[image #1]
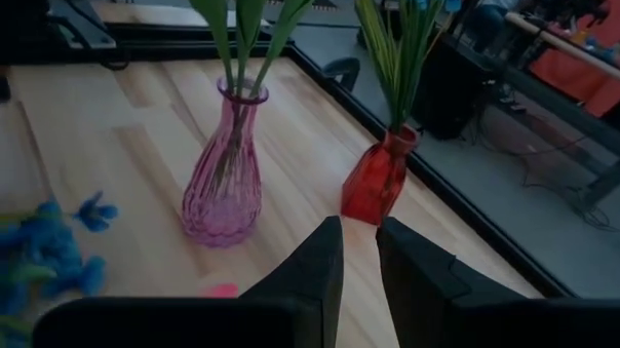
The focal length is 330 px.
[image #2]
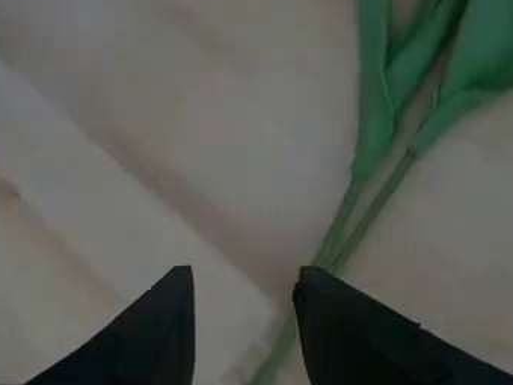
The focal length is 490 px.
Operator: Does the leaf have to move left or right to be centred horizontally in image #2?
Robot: left
